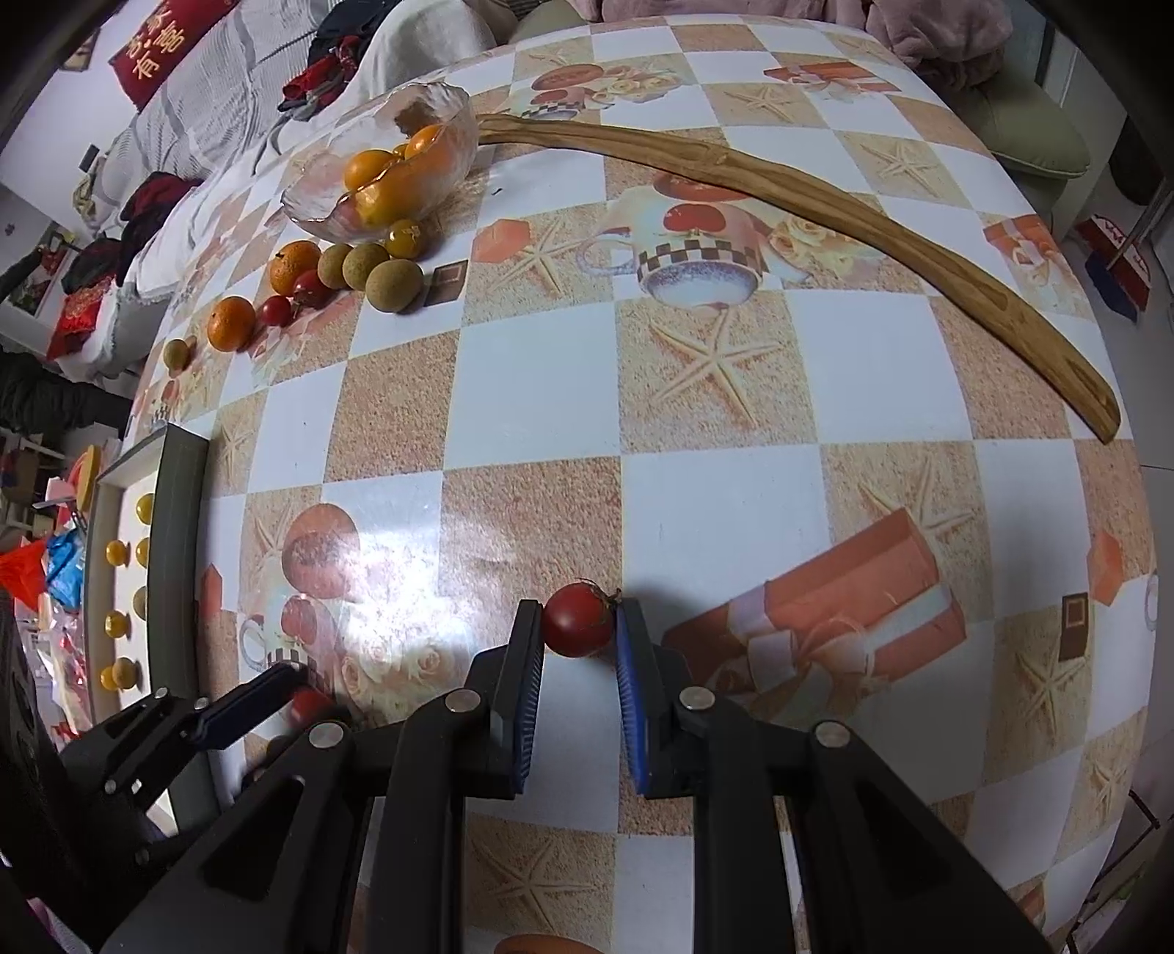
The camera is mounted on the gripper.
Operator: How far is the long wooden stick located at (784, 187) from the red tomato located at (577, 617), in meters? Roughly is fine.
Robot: 0.19 m
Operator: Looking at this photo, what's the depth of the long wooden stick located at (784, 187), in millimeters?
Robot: 143 mm
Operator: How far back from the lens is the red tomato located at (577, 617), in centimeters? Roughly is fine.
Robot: 11 cm
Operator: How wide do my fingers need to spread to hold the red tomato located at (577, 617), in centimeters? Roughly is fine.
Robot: 2 cm
